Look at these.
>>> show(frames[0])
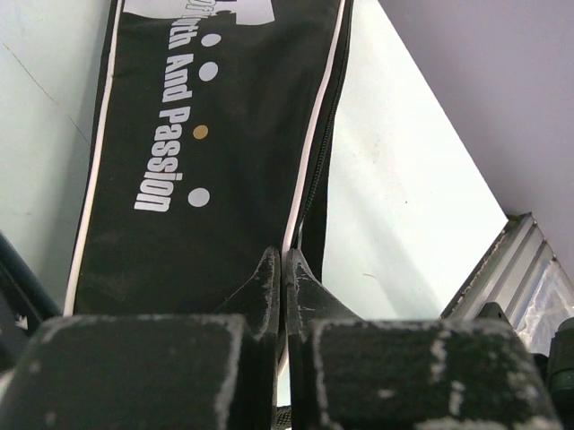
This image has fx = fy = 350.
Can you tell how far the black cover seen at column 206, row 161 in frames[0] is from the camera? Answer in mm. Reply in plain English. Measured from the camera, the black cover seen at column 206, row 161 in frames[0] is 185 mm away.
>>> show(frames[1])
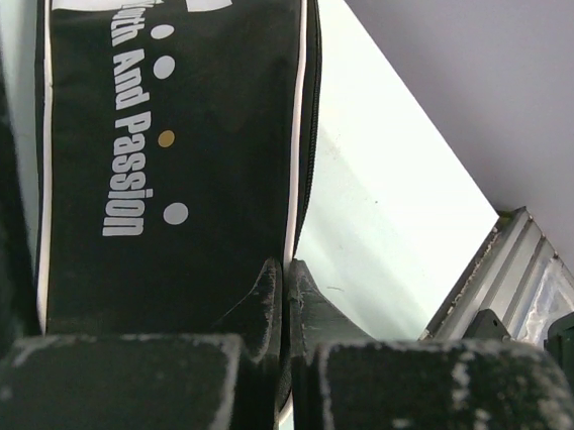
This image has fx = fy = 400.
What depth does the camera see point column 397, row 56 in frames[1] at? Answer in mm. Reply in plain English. The range from the camera to point column 397, row 56 in frames[1] is 523 mm.
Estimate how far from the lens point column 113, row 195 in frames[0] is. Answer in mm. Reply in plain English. In camera coordinates, point column 113, row 195 in frames[0] has a depth of 182 mm.
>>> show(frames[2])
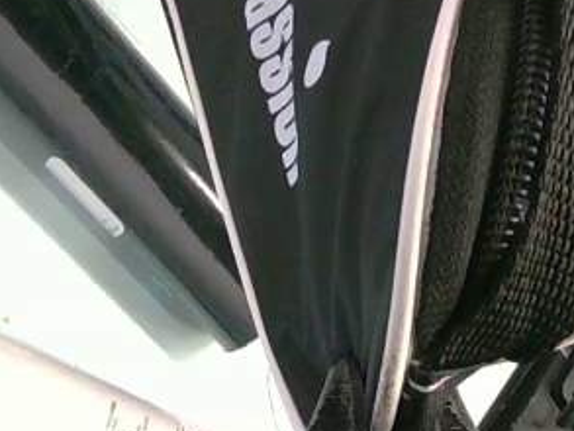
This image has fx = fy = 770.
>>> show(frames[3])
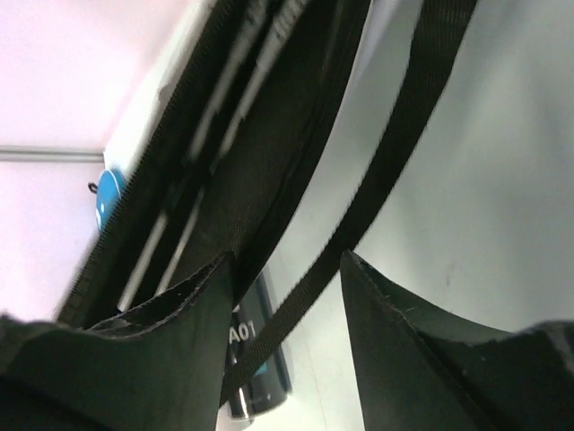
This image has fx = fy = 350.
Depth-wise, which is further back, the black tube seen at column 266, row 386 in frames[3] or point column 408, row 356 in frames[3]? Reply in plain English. Of the black tube seen at column 266, row 386 in frames[3] and point column 408, row 356 in frames[3], the one with the larger depth is the black tube seen at column 266, row 386 in frames[3].
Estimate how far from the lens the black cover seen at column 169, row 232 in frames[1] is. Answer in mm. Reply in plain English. The black cover seen at column 169, row 232 in frames[1] sits 177 mm from the camera.
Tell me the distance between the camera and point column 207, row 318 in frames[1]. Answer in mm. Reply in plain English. The distance between the lens and point column 207, row 318 in frames[1] is 159 mm.
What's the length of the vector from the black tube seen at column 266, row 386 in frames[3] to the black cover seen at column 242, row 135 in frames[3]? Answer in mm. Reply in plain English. The black cover seen at column 242, row 135 in frames[3] lies at a distance from the black tube seen at column 266, row 386 in frames[3] of about 277 mm.
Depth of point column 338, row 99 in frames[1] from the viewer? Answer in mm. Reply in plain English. The distance between the camera and point column 338, row 99 in frames[1] comes out to 381 mm.
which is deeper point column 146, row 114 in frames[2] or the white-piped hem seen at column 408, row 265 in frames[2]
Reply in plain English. Measured from the camera, the farther of point column 146, row 114 in frames[2] and the white-piped hem seen at column 408, row 265 in frames[2] is point column 146, row 114 in frames[2].
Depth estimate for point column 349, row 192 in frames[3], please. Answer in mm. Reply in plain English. The photo places point column 349, row 192 in frames[3] at a depth of 305 mm.
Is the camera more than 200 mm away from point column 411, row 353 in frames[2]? Nope
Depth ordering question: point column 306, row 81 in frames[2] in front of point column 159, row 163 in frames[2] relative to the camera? Yep
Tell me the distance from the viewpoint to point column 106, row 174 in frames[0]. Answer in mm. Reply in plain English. Measured from the camera, point column 106, row 174 in frames[0] is 187 mm away.
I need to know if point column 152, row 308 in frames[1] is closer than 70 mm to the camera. Nope
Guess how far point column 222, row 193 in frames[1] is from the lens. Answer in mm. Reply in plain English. From where the picture was taken, point column 222, row 193 in frames[1] is about 176 mm away.
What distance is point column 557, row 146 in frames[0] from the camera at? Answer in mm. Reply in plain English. The camera sees point column 557, row 146 in frames[0] at a depth of 465 mm.
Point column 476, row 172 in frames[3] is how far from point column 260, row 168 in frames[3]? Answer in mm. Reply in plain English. The direct distance between point column 260, row 168 in frames[3] and point column 476, row 172 in frames[3] works out to 144 mm.
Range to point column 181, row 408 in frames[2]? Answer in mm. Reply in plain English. Along the camera's viewing axis, point column 181, row 408 in frames[2] is 383 mm out.
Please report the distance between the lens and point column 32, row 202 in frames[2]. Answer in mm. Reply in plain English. The depth of point column 32, row 202 in frames[2] is 377 mm.
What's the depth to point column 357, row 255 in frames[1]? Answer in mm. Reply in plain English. From the look of it, point column 357, row 255 in frames[1] is 309 mm from the camera.
